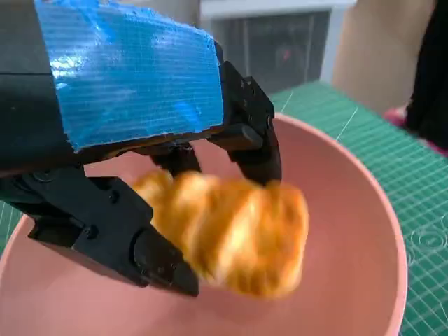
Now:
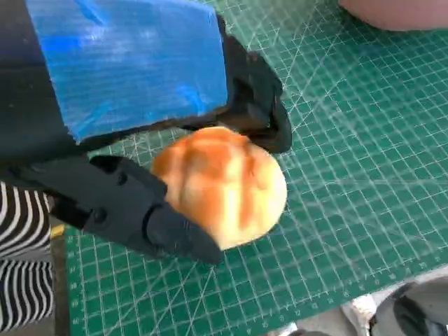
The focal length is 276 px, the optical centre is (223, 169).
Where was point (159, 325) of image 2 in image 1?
out of view
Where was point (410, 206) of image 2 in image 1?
out of view
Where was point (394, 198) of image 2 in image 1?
out of view
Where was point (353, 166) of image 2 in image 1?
out of view
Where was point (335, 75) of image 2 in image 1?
out of view
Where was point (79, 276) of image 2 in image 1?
out of view
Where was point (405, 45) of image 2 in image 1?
out of view
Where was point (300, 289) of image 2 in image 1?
out of view
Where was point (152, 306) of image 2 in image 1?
out of view
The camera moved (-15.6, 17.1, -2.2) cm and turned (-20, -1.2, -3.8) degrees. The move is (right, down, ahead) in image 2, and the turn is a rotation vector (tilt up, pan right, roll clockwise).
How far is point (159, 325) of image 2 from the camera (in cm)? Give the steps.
Match in image 1: out of view, so can't triangulate
Depth by eye ~ 15.3 cm
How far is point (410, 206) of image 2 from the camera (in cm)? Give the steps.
Match in image 1: out of view, so can't triangulate
Depth by eye ~ 17.1 cm
